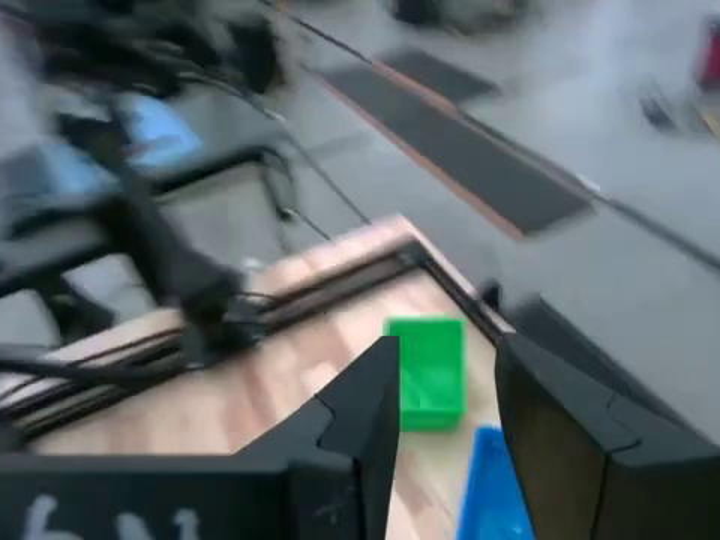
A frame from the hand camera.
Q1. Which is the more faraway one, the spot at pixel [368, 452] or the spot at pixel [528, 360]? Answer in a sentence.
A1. The spot at pixel [528, 360] is deeper.

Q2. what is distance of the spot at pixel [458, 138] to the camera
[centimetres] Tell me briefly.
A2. Somewhere near 308.8 cm.

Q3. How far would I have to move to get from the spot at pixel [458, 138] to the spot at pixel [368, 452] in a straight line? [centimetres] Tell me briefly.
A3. About 320.7 cm, straight-line.

